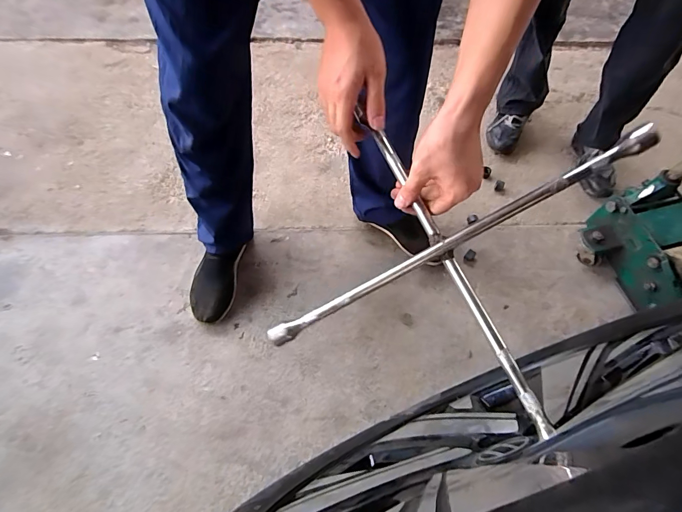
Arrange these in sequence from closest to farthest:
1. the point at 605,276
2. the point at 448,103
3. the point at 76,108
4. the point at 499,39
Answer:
1. the point at 499,39
2. the point at 448,103
3. the point at 605,276
4. the point at 76,108

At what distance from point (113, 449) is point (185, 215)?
0.564 meters

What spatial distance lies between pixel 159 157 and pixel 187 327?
1.844ft

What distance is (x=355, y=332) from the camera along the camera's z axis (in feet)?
2.863

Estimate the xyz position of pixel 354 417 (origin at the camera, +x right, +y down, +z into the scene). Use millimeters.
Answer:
(28, 341, 802)

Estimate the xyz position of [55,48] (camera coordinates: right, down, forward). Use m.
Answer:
(-0.974, -0.706, 1.289)

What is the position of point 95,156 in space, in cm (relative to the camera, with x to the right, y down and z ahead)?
(-71.3, -29.0, 110.1)

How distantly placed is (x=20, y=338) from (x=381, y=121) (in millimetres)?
909

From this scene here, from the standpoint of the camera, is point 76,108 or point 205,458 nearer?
point 205,458

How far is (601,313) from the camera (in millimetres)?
921

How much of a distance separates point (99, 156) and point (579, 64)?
5.424 feet

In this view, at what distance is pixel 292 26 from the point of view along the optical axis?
1407 millimetres

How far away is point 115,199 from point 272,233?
1.463 feet

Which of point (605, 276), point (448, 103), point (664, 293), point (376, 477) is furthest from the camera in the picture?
point (605, 276)

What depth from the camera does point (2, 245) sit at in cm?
94.1

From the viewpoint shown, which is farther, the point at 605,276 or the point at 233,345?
the point at 605,276

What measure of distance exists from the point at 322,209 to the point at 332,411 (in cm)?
52.4

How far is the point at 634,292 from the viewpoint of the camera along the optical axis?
0.891 m

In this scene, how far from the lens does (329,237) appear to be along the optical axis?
39.88 inches

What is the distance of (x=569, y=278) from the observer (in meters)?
0.982

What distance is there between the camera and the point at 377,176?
84.6 cm

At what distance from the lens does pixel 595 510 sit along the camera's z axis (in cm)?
12.5

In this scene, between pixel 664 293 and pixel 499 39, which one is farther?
pixel 664 293
